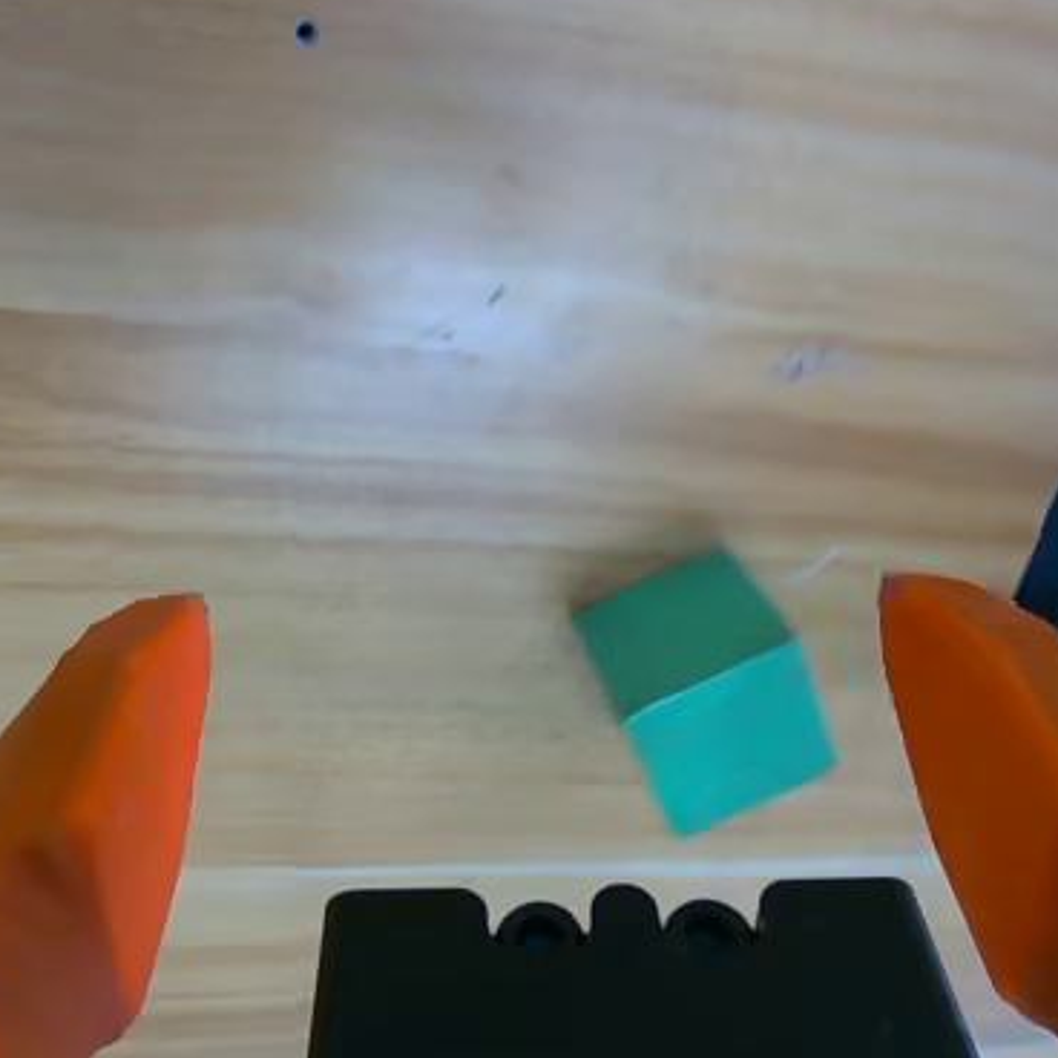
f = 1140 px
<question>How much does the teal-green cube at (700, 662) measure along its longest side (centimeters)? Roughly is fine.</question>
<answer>6 cm</answer>
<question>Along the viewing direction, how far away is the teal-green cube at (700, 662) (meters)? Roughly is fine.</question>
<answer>0.24 m</answer>
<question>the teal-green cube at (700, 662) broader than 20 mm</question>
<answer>yes</answer>
